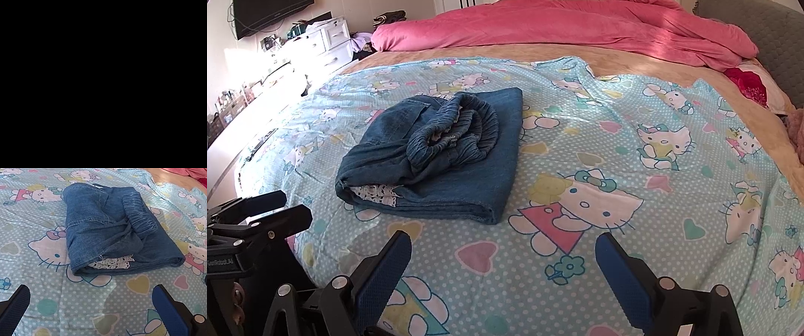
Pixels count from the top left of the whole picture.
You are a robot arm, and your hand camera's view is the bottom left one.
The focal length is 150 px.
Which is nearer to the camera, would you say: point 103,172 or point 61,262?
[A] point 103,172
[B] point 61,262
B
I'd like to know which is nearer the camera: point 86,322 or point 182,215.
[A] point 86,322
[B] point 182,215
A
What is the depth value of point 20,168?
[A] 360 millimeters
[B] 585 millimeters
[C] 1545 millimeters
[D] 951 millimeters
A
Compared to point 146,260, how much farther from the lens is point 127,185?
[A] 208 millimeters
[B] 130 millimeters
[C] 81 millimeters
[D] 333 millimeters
A
